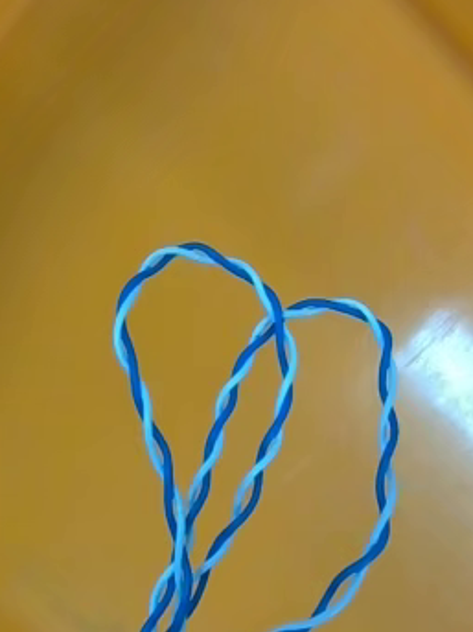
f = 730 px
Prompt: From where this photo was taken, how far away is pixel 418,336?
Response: 22.7 cm

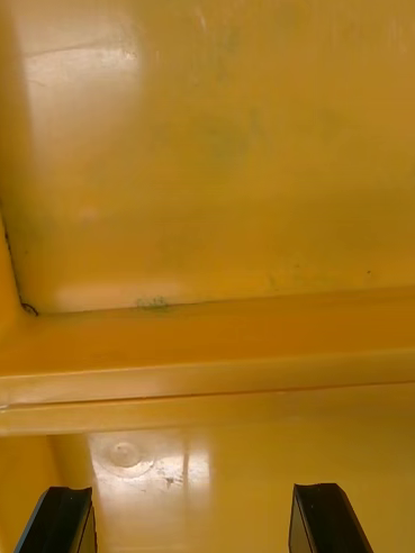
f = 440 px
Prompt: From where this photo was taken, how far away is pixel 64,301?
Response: 24.7 cm

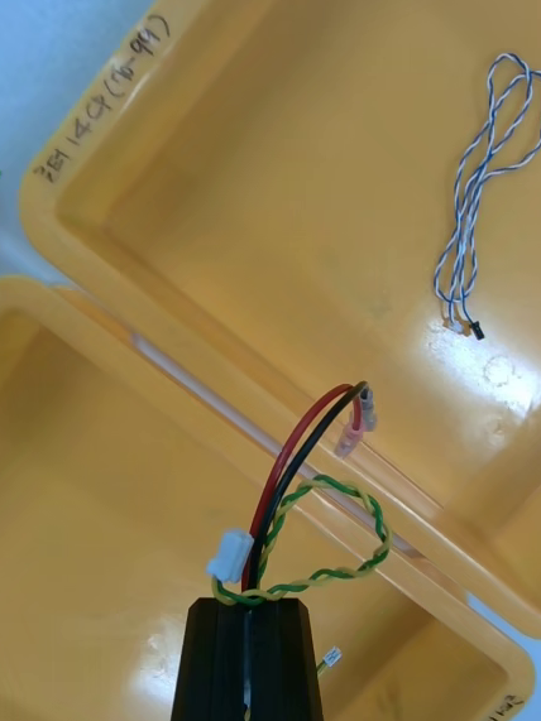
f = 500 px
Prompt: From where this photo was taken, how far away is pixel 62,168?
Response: 19.6 cm

